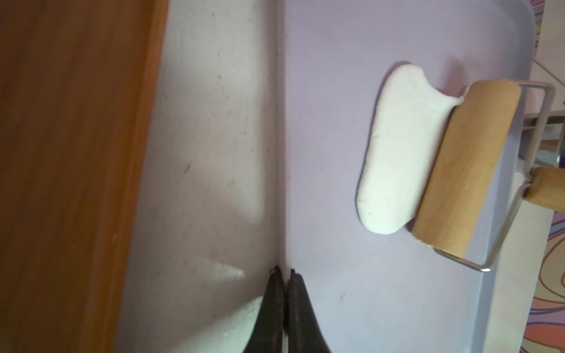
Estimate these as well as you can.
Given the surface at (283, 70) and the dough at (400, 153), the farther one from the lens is the dough at (400, 153).
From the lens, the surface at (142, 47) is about 6.1 centimetres away.
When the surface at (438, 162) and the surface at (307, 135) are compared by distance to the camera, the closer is the surface at (307, 135).
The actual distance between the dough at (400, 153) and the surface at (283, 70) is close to 8.9 centimetres.
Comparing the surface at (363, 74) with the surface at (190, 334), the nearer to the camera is the surface at (190, 334).
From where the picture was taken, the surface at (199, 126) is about 7.4 centimetres away.
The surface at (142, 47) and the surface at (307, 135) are 6.6 centimetres apart.
